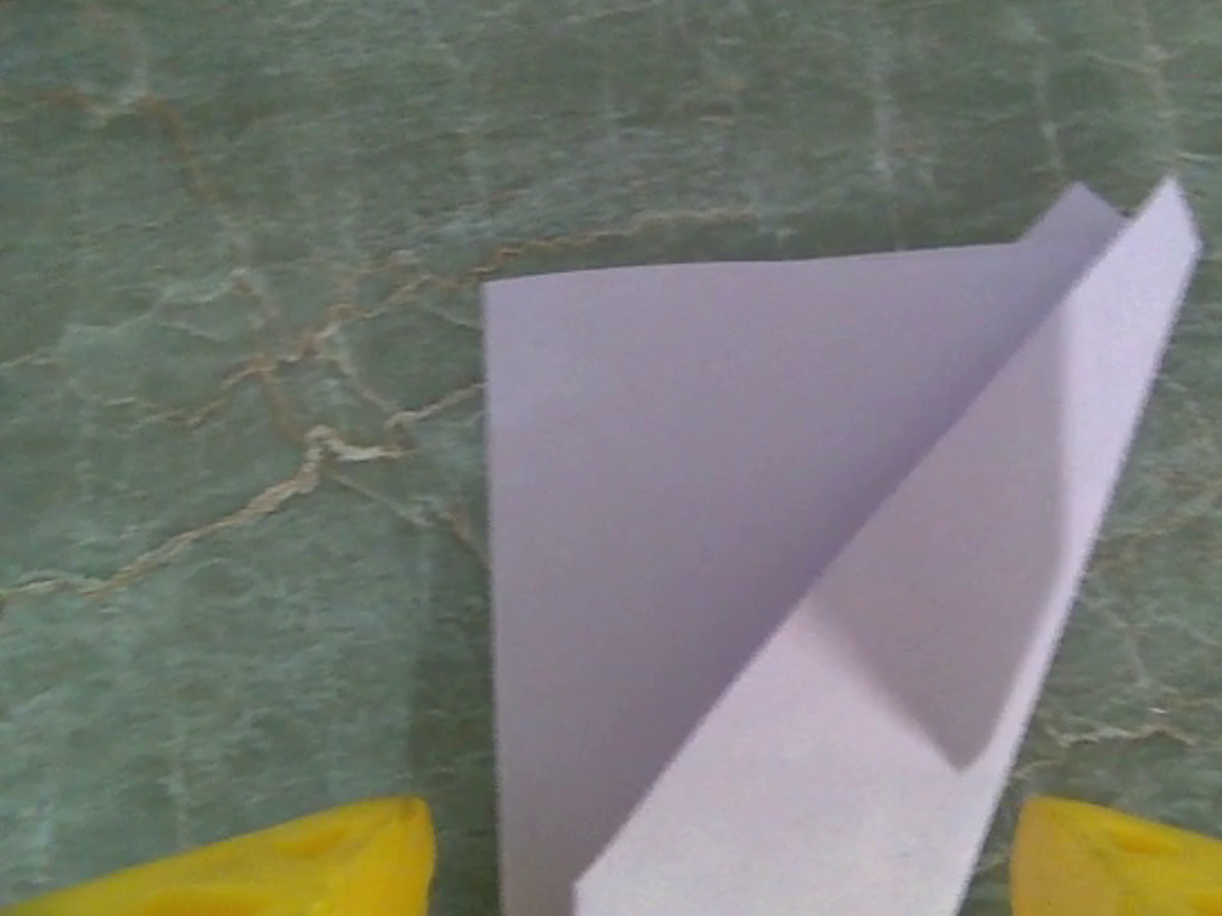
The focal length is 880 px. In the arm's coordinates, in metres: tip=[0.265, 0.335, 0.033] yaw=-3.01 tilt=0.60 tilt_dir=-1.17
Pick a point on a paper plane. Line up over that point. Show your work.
Paper plane: pixel (758, 655)
Where the gripper would land: (744, 818)
Gap right in the image ≈ 0.002 m
Gap up in the image ≈ 0.019 m
Image right, in the arm's axes = (cos(yaw), sin(yaw)) = (cos(-3.01), sin(-3.01)) = (-0.991, -0.131)
Image up, in the arm's axes = (-sin(yaw), cos(yaw)) = (0.131, -0.991)
Move = gap right * image right + gap up * image up = 0.002 * (-0.991, -0.131) + 0.019 * (0.131, -0.991) = (0.001, -0.019) m
New position = tip + move = (0.265, 0.335) + (0.001, -0.019) = (0.266, 0.316) m
Distance to move = sqrt(0.001^2 + (-0.019)^2) = 0.019 m
Lined up before the move (within 0.02 m)? 0.019 < 0.02, so yes
